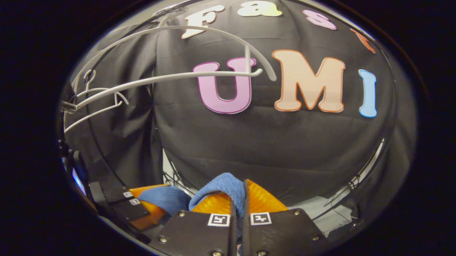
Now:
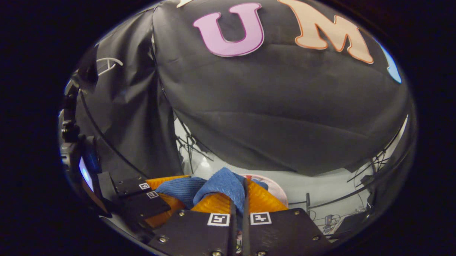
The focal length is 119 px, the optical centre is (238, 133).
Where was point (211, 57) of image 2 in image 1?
[204, 109]
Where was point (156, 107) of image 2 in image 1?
[149, 144]
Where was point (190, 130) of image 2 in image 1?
[176, 168]
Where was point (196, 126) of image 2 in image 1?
[183, 166]
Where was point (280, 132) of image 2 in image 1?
[258, 174]
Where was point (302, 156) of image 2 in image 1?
[278, 192]
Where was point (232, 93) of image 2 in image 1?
[219, 144]
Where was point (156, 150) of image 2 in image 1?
[146, 182]
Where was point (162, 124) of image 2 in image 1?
[153, 161]
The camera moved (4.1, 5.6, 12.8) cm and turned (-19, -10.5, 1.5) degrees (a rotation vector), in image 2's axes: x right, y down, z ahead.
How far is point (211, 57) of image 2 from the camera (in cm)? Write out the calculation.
Match in image 1: (204, 109)
Lens distortion: too large to triangulate
Depth ≈ 39.6 cm
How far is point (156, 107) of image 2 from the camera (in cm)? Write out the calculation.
Match in image 1: (149, 144)
Lens distortion: too large to triangulate
Depth ≈ 60.6 cm
